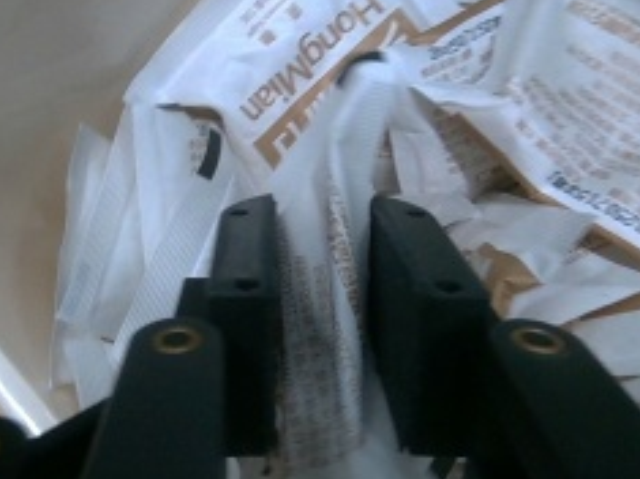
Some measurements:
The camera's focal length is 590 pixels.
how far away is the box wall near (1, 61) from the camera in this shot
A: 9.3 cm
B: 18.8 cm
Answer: A: 9.3 cm
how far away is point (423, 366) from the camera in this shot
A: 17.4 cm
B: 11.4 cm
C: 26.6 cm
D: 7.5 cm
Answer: D: 7.5 cm
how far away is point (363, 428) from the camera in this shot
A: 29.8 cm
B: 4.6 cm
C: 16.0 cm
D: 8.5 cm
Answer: D: 8.5 cm
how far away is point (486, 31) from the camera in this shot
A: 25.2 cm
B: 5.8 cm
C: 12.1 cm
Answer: C: 12.1 cm
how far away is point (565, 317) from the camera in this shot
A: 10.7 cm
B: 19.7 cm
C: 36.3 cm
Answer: A: 10.7 cm
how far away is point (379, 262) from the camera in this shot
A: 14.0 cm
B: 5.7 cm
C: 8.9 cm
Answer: C: 8.9 cm
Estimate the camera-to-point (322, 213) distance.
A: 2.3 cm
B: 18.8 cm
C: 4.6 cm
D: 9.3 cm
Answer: D: 9.3 cm
